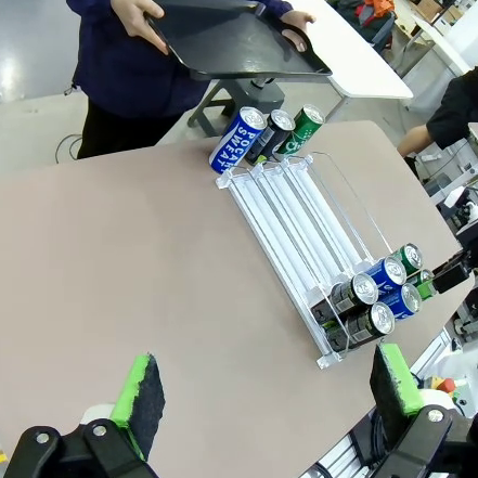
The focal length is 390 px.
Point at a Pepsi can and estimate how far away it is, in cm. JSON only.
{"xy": [387, 272], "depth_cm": 59.8}
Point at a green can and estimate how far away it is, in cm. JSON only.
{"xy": [310, 118], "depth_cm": 71.9}
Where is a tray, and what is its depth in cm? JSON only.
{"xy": [221, 37], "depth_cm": 67.9}
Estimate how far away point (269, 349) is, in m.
0.600
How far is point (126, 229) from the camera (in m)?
0.579
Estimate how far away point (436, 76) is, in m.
3.193
